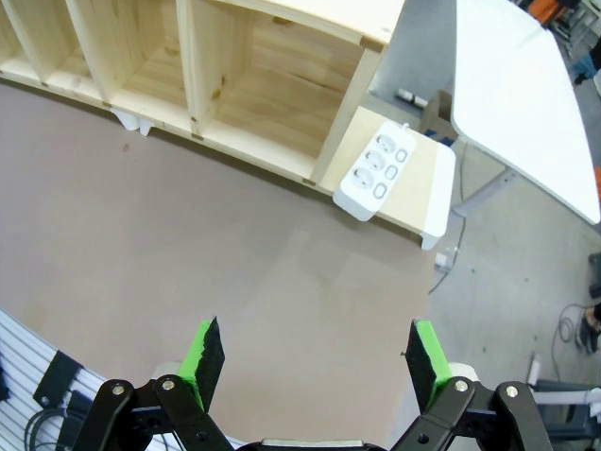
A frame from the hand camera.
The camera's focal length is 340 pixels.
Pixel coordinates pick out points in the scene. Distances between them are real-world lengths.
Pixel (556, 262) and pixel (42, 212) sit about 98.4 inches from each other.
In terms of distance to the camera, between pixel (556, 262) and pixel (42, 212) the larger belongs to pixel (556, 262).
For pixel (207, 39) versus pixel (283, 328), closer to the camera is pixel (207, 39).
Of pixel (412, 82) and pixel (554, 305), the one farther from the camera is pixel (412, 82).
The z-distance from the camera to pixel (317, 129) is 21.6 inches.
